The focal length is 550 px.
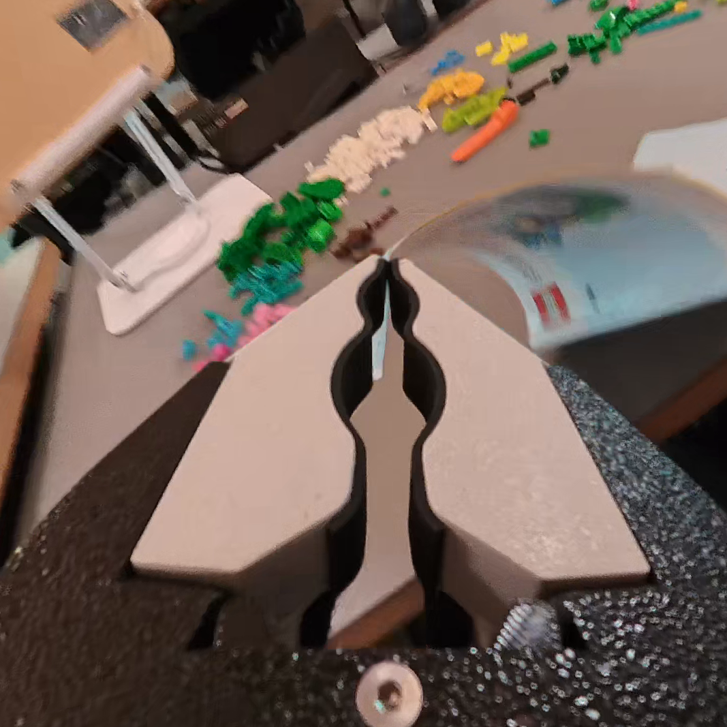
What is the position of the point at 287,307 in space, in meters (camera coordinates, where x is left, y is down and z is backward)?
(0.063, -0.049, -0.454)

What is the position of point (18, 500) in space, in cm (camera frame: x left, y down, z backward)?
(28.9, 11.1, -48.5)

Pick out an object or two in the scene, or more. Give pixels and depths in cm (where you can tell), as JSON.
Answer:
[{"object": "clear stand", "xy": [154, 265]}, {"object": "booklet page", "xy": [579, 244], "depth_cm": 22.1}]

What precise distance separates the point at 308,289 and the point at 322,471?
0.40m

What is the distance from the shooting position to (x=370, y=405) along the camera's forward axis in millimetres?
348

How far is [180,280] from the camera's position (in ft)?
1.92

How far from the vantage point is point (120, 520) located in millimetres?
72

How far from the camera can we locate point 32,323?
0.65 metres

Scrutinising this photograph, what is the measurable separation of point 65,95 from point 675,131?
0.54 meters

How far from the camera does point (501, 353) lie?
0.322 ft

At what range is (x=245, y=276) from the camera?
1.717ft

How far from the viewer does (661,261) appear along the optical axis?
0.705 feet

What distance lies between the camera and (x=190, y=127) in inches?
136.86
